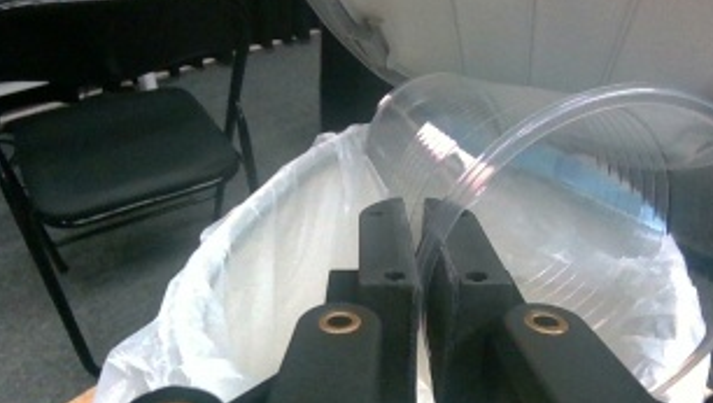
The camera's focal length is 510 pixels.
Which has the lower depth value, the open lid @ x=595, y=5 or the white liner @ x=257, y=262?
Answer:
The open lid.
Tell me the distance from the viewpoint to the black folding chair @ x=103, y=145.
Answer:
0.994 m.
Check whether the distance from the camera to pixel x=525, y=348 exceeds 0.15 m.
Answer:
No.
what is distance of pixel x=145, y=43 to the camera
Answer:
0.751 m.
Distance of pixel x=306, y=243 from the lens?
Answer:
0.266 m.
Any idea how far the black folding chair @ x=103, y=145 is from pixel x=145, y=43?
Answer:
0.329 m.
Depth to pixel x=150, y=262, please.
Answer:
1.336 m.
